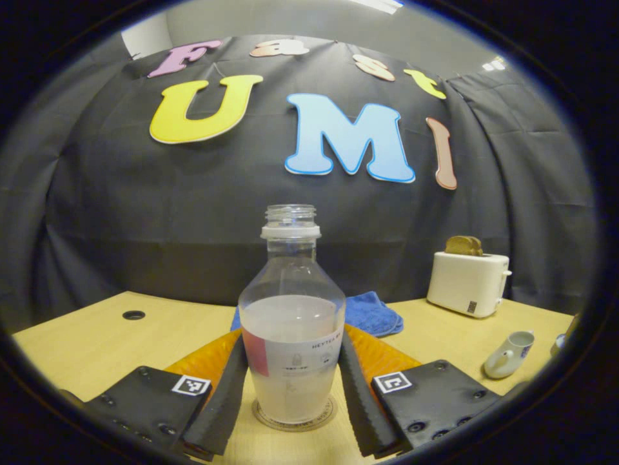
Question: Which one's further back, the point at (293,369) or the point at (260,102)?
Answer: the point at (260,102)

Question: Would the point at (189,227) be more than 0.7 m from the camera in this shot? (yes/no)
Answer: no

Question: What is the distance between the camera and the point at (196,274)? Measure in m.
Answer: 0.444 m

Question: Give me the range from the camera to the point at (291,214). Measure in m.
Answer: 0.108 m

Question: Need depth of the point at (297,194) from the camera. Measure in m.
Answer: 0.477 m

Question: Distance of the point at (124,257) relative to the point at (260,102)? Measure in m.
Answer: 0.639 m

